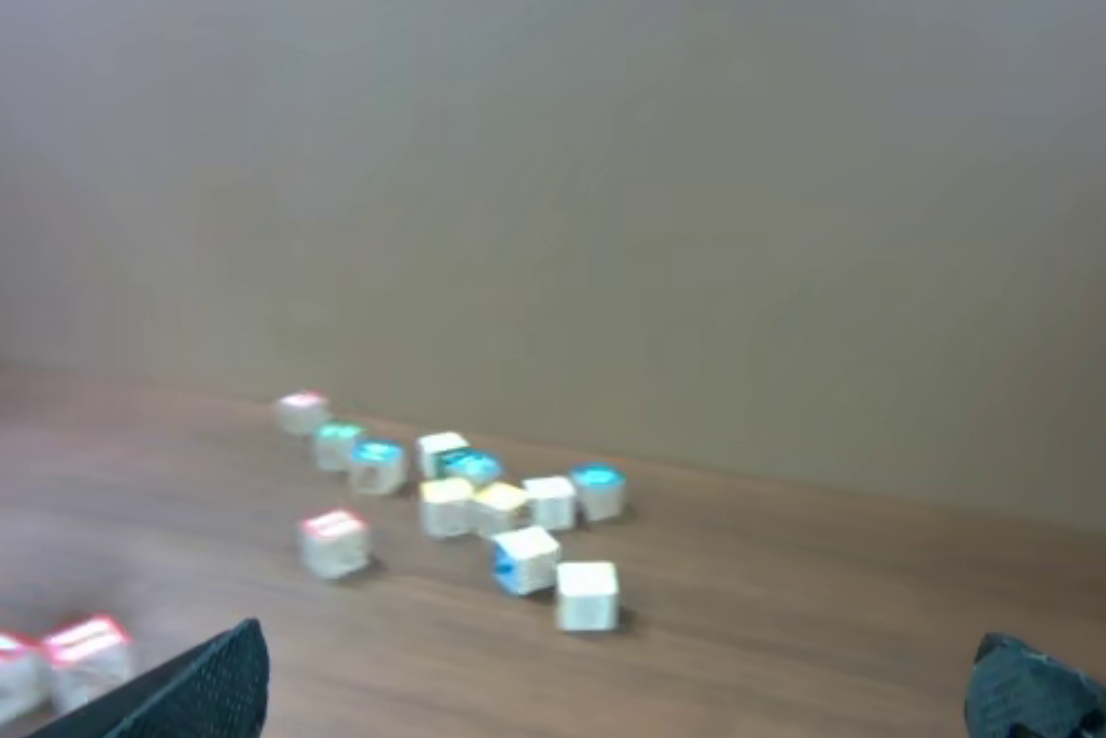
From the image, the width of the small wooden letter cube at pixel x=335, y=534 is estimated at 4.4 cm.
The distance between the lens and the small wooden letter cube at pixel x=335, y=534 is 45.5 cm.
